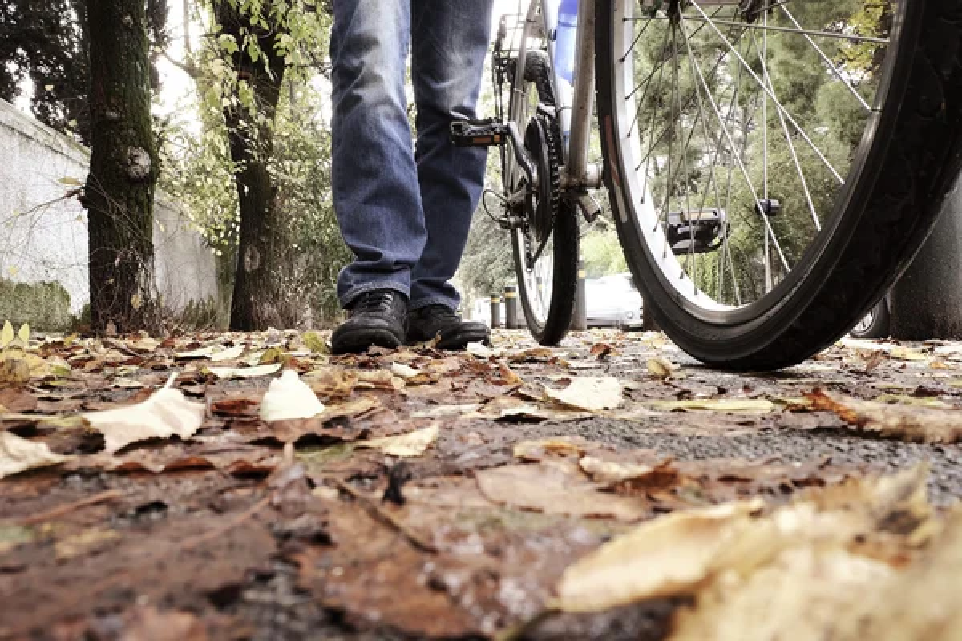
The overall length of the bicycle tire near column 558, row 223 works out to 0.63 m.
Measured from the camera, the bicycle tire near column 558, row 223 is 1.96 m away.
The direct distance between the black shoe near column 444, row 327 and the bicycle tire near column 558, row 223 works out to 0.32 m.
